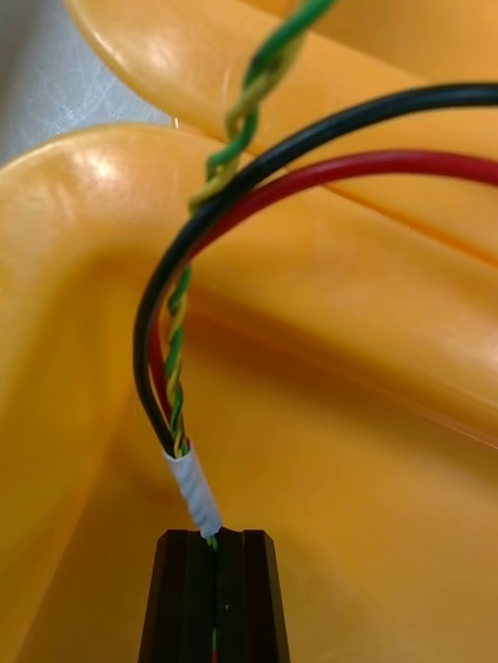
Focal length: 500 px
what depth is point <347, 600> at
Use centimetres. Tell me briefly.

Along the camera's viewing axis, point <347, 600> is 12.1 cm out.

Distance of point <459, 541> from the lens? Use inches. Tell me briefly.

The z-distance from the camera to point <459, 541> is 4.8 in.

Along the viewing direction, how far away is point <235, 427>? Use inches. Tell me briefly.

The estimated depth of point <235, 427> from the camera is 4.7 in.

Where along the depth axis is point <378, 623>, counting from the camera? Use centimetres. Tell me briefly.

The depth of point <378, 623> is 12.1 cm.

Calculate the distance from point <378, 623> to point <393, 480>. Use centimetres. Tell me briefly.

The distance of point <378, 623> from point <393, 480> is about 3.3 cm.

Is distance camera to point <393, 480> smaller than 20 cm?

Yep

